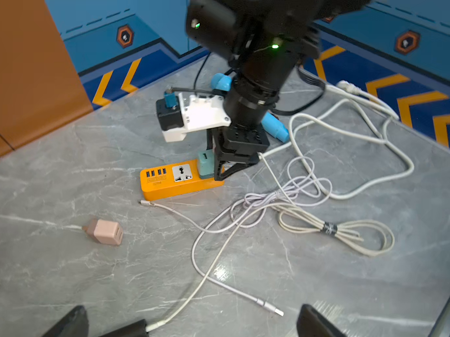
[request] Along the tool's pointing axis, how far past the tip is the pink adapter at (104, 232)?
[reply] That'd be 21.9 centimetres.
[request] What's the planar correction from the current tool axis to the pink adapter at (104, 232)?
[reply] Move 14.1 centimetres left and 11.9 centimetres down.
